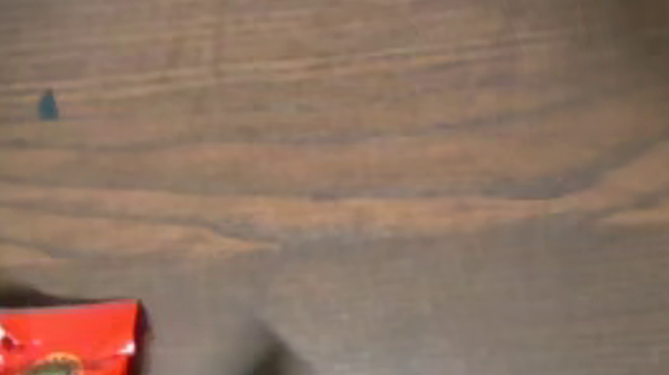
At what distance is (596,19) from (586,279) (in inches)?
4.57

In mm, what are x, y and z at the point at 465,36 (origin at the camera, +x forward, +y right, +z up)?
(370, 60, 69)

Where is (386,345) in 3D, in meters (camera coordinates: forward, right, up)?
(0.352, 0.023, -0.068)

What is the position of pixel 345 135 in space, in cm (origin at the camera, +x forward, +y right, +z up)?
(37.4, 0.6, 2.4)

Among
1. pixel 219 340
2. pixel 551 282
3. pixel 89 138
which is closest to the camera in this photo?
pixel 551 282

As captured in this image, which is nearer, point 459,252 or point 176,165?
point 459,252

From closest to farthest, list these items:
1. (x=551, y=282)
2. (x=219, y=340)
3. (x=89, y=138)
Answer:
(x=551, y=282) < (x=219, y=340) < (x=89, y=138)

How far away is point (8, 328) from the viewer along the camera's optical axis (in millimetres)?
371

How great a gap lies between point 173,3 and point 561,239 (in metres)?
0.217

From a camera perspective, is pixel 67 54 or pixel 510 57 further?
pixel 67 54

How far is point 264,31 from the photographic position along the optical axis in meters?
0.394

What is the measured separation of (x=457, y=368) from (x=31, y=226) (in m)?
0.211

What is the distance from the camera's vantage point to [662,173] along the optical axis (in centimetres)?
33.7

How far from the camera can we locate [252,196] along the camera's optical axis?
379 mm

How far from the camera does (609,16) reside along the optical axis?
0.356 meters

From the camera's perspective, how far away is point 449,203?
0.357 m

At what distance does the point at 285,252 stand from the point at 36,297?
121 mm

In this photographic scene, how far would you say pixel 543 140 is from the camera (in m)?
0.352

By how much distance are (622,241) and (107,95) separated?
0.249 metres

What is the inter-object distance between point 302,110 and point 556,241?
0.129 metres

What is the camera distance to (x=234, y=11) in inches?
15.74

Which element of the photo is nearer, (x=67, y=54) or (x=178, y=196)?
(x=178, y=196)

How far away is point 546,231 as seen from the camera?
0.345m
